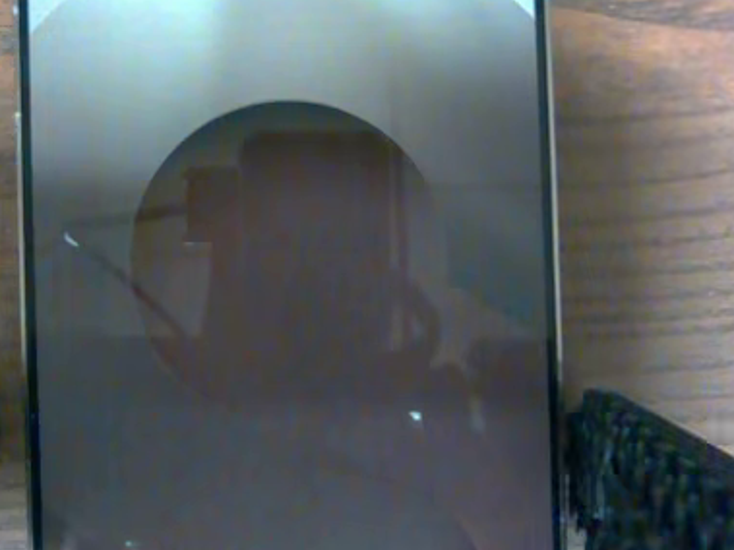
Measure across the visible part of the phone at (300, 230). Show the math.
True span ≈ 7.8 cm
Endpoints: (22, 237), (554, 224)
Apparent span = √((554 − 22)² + (237 − 224)²) = 532 px
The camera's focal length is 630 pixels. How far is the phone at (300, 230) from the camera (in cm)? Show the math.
Distance from the camera = focal length × true span / apparent span = 630 × 7.8 / 532 = 9.2 cm
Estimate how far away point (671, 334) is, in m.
0.100
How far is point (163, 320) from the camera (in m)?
0.091
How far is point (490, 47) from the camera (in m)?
0.092
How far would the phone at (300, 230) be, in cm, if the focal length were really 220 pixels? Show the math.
Distance from the camera = focal length × true span / apparent span = 220 × 7.8 / 532 = 3.2 cm
